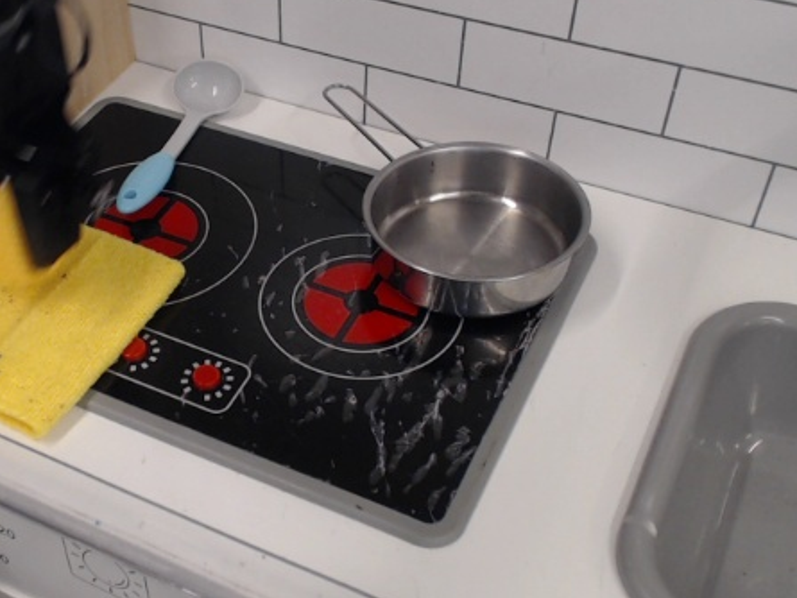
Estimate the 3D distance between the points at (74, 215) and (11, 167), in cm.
3.6
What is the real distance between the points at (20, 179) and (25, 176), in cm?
0.3
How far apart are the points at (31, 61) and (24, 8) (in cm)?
2.2
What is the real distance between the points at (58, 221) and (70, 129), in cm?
4.8
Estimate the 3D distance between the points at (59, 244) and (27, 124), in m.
0.059
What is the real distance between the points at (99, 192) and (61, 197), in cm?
1.6
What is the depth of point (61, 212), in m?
0.441
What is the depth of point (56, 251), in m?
0.464
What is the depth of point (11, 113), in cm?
42.0
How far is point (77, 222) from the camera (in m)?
0.462
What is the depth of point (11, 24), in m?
0.393
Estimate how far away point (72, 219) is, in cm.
46.2
